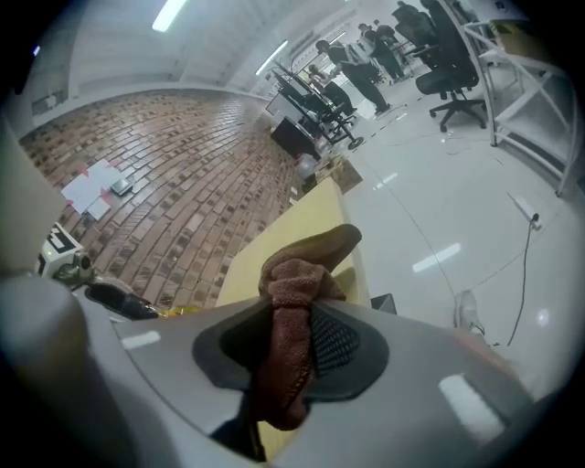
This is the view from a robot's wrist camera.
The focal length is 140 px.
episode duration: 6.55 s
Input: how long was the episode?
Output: 6.55 s
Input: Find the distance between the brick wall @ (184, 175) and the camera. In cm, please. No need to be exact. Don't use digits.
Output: Sixty-nine centimetres
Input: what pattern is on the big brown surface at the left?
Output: brick pattern
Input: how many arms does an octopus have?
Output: eight
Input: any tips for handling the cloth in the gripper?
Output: Keep a firm grip on the bunched part and move slowly so the loose ends don't snag.
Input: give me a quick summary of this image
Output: A fisheye view of a gripper pinching a brownish cloth in a bright workspace, with people, office chairs and a brick-patterned surface in the background.
